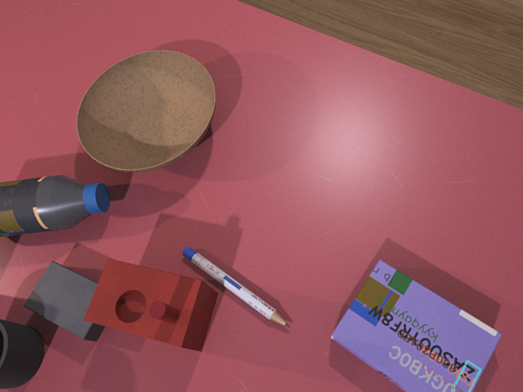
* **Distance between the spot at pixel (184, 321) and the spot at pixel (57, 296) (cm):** 14.1 cm
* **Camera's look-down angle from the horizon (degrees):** 65°
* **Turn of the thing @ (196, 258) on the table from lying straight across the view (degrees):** 36°
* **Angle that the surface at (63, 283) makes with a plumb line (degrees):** 90°
